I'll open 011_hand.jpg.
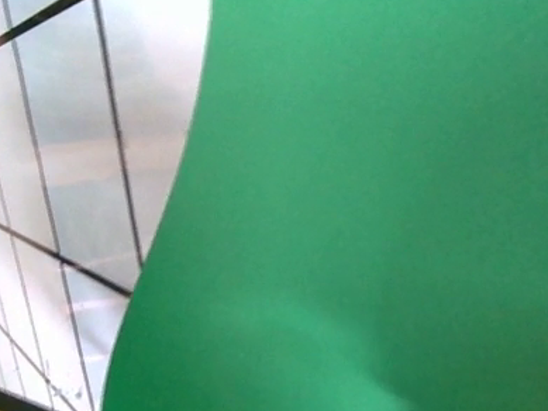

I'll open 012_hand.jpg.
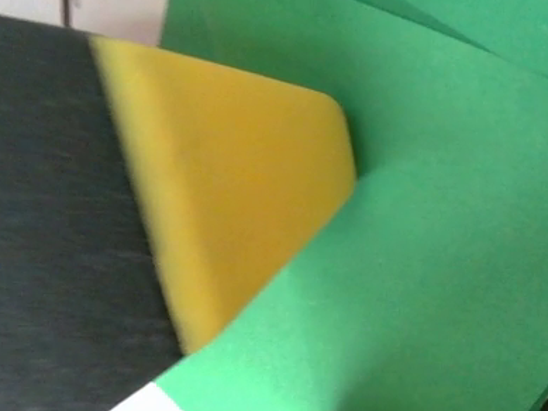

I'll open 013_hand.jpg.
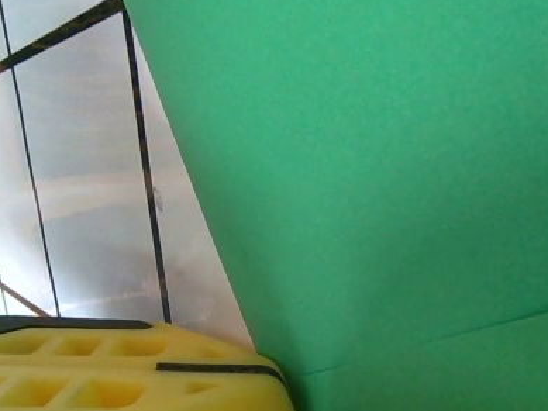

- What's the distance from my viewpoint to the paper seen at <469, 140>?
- 0.063 meters.
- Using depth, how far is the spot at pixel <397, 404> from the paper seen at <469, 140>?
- 0.040 meters.
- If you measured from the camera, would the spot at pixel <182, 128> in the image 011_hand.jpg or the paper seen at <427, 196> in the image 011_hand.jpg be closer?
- The paper seen at <427, 196> in the image 011_hand.jpg.
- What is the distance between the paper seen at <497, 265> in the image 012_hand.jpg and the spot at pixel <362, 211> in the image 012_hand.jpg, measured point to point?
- 0.023 meters.
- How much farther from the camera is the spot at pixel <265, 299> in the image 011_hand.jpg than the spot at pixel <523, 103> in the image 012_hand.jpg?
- 0.056 meters.
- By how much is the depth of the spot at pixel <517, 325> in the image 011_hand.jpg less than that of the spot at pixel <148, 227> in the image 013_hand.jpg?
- 0.063 meters.
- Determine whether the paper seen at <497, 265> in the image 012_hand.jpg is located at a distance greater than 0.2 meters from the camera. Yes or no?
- No.
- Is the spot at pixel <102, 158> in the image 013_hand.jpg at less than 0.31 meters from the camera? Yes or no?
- Yes.
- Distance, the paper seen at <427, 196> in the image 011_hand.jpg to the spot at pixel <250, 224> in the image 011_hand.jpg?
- 0.052 meters.
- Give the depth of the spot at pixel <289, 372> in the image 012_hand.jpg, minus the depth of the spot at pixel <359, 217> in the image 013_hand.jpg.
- 0.025 meters.
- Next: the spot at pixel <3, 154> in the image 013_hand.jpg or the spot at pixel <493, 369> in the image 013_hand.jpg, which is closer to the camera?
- The spot at pixel <493, 369> in the image 013_hand.jpg.
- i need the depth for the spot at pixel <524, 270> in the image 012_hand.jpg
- 0.074 meters.
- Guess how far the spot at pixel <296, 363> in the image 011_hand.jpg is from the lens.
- 0.124 meters.
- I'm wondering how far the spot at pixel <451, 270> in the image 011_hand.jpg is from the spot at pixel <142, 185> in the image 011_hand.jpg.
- 0.113 meters.
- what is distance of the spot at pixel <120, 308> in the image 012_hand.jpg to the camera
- 0.061 meters.
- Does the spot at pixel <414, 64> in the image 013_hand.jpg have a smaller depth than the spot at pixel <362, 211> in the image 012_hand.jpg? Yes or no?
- Yes.
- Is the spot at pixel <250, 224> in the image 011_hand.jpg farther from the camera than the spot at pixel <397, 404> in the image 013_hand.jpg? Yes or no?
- Yes.
